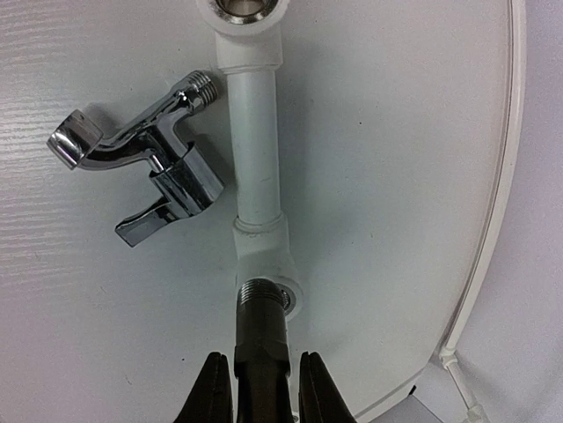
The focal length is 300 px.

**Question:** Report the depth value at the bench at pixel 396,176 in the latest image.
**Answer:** Along the camera's viewing axis, the bench at pixel 396,176 in the latest image is 26.1 cm out.

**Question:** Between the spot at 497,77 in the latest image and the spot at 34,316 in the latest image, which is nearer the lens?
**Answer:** Comparing the spot at 34,316 in the latest image and the spot at 497,77 in the latest image, the smaller distance from the camera belongs to the spot at 34,316 in the latest image.

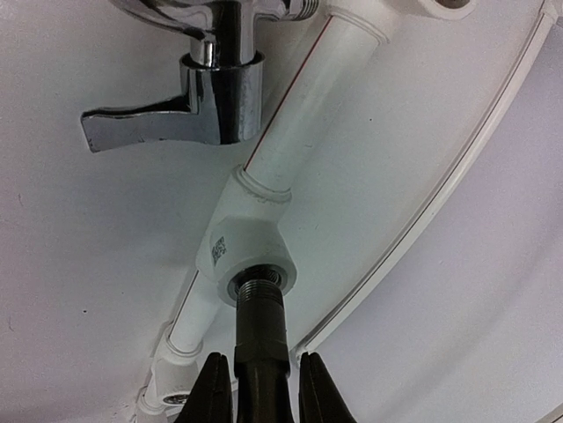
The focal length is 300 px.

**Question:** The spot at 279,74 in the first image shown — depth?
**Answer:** From the lens, the spot at 279,74 in the first image shown is about 17.3 cm away.

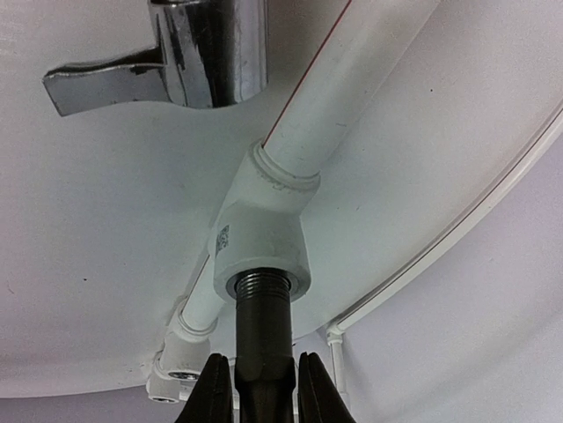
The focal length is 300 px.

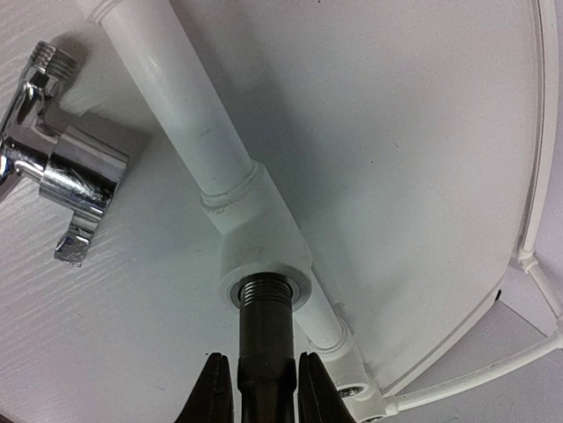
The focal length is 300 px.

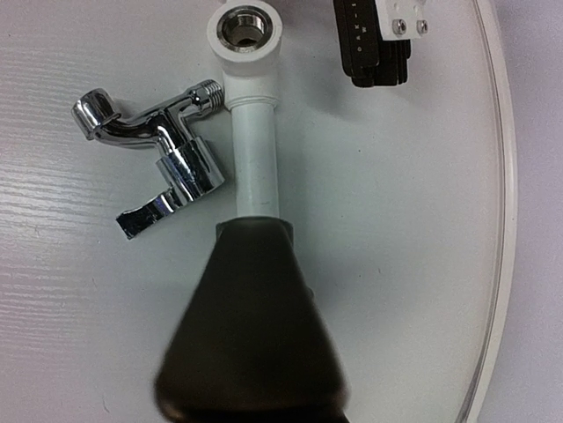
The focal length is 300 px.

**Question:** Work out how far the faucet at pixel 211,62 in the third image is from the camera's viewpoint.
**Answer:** Along the camera's viewing axis, the faucet at pixel 211,62 in the third image is 6.8 cm out.

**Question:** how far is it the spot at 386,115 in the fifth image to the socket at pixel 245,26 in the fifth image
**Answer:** A string stretched from the spot at 386,115 in the fifth image to the socket at pixel 245,26 in the fifth image would measure 15.8 cm.

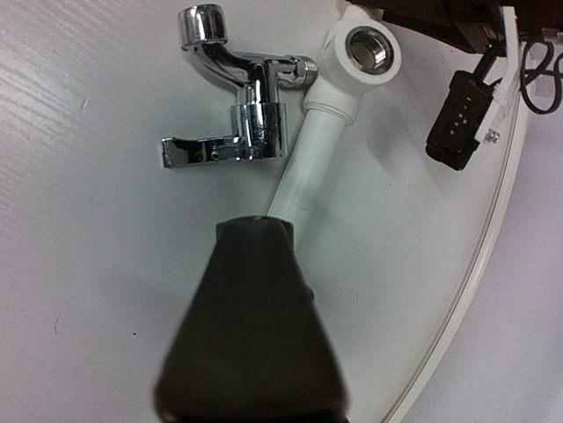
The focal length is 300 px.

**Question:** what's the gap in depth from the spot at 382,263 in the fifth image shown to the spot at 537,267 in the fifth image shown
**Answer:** Compared with the spot at 382,263 in the fifth image shown, the spot at 537,267 in the fifth image shown is farther from the lens by 11.8 cm.

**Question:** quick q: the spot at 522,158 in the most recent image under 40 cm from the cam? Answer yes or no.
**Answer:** no

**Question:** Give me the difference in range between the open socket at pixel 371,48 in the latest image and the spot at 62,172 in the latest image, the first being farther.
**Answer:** The difference in camera distance, the open socket at pixel 371,48 in the latest image minus the spot at 62,172 in the latest image, is 2.8 cm.

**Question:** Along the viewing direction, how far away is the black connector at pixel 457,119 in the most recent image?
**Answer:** The black connector at pixel 457,119 in the most recent image lies at roughly 13.6 cm from the camera.

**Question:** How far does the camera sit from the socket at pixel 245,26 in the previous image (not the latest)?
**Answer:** Along the camera's viewing axis, the socket at pixel 245,26 in the previous image (not the latest) is 14.8 cm out.

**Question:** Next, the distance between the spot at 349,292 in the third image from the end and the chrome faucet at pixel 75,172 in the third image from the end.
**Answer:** The estimated distance from the chrome faucet at pixel 75,172 in the third image from the end to the spot at 349,292 in the third image from the end is 21.1 cm.

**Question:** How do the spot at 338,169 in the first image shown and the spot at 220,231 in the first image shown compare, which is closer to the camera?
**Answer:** Of the spot at 338,169 in the first image shown and the spot at 220,231 in the first image shown, the shallower in depth is the spot at 220,231 in the first image shown.

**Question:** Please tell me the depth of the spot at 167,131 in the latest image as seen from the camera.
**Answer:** The spot at 167,131 in the latest image sits 15.0 cm from the camera.

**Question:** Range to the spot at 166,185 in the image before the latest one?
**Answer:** From where the picture was taken, the spot at 166,185 in the image before the latest one is about 17.4 cm away.

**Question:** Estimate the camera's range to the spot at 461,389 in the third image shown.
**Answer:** The spot at 461,389 in the third image shown is at a depth of 43.6 cm.

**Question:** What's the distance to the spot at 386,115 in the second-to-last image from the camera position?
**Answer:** From the lens, the spot at 386,115 in the second-to-last image is about 25.3 cm away.

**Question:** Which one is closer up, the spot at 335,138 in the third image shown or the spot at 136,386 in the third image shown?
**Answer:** Of the spot at 335,138 in the third image shown and the spot at 136,386 in the third image shown, the one in front from the camera's view is the spot at 335,138 in the third image shown.

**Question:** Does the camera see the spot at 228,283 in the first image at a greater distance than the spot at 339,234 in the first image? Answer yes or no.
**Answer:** no

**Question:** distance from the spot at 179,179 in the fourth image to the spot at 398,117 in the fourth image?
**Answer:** The segment joining the spot at 179,179 in the fourth image and the spot at 398,117 in the fourth image has a length of 14.1 cm.

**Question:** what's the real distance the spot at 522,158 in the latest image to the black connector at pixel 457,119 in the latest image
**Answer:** Taking depth into account, the spot at 522,158 in the latest image and the black connector at pixel 457,119 in the latest image are 59.2 cm apart.

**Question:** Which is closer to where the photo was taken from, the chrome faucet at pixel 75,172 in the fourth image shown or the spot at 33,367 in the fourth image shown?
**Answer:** Between the chrome faucet at pixel 75,172 in the fourth image shown and the spot at 33,367 in the fourth image shown, the one that comes first in depth is the chrome faucet at pixel 75,172 in the fourth image shown.

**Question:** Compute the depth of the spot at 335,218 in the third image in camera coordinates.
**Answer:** The spot at 335,218 in the third image lies at roughly 22.5 cm from the camera.

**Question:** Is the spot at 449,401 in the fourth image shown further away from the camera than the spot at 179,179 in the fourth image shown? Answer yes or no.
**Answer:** yes

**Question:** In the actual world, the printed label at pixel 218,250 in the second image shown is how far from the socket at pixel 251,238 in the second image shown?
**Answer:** The distance of the printed label at pixel 218,250 in the second image shown from the socket at pixel 251,238 in the second image shown is about 1.6 cm.

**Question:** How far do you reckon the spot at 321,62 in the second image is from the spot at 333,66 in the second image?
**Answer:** The distance from the spot at 321,62 in the second image to the spot at 333,66 in the second image is 0.6 cm.

